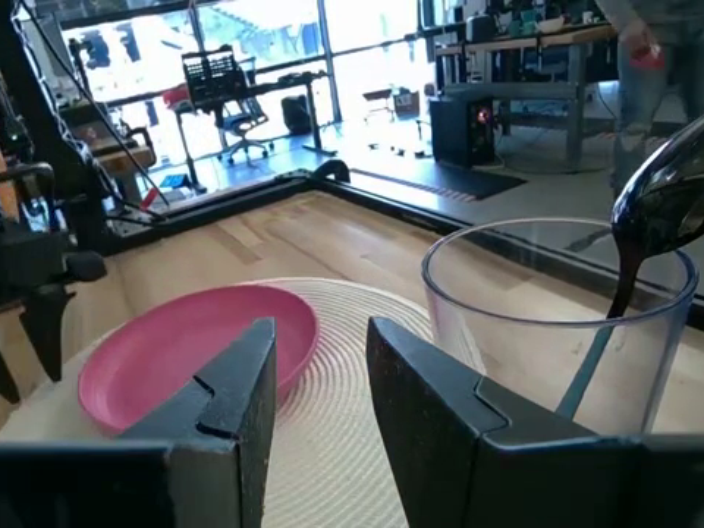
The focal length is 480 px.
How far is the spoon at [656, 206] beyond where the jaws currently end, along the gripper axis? Approx. 2.9 in.
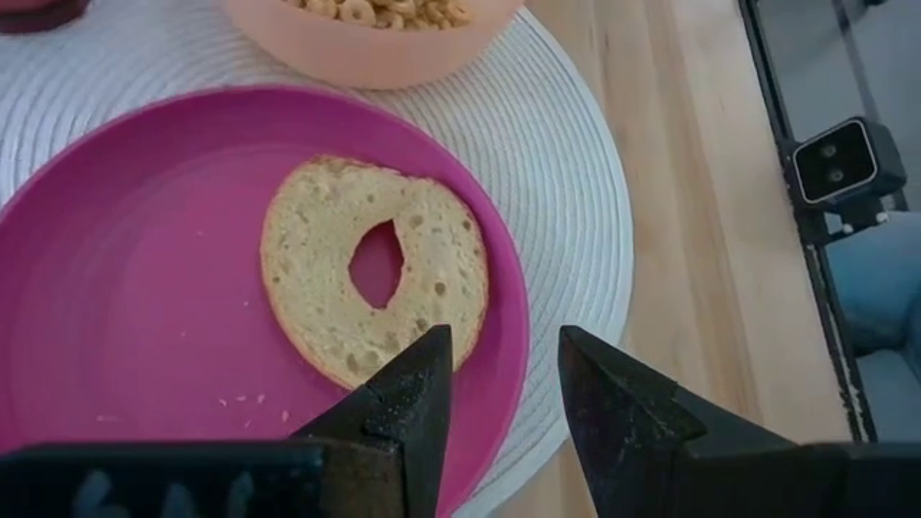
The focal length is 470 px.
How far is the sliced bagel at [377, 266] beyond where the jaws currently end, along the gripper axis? Approx. 3.6 in.
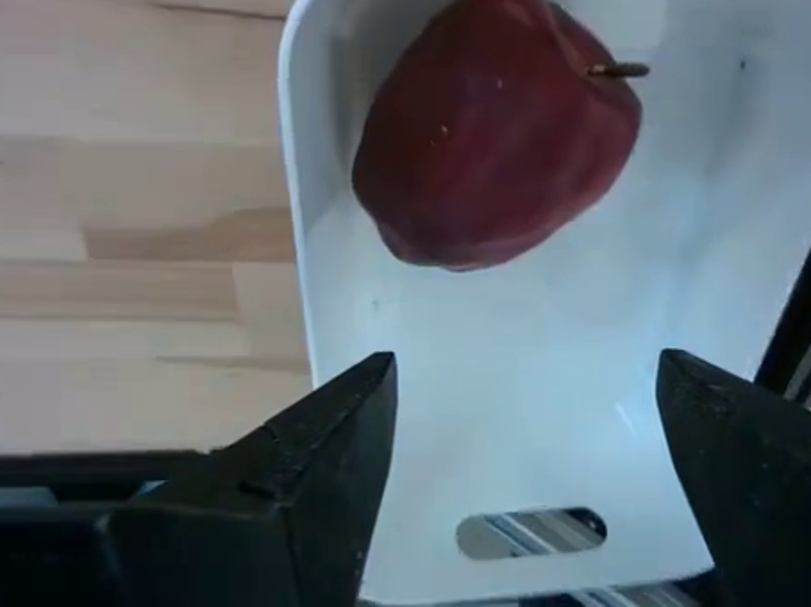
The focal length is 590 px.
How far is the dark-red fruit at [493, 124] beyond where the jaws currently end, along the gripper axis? Approx. 1.7 in.
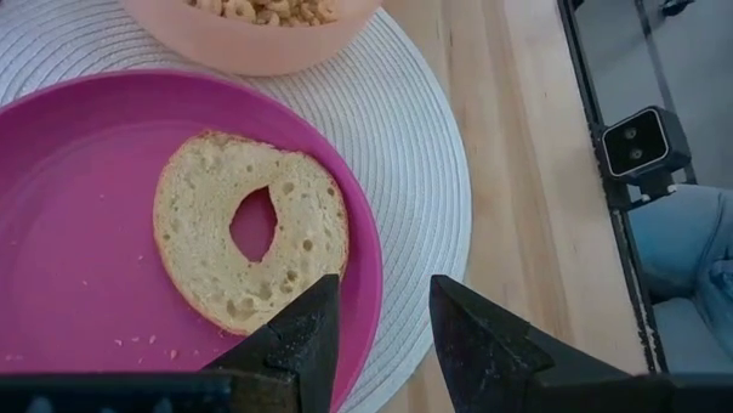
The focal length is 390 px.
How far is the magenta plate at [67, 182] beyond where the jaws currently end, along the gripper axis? Approx. 3.2 in.
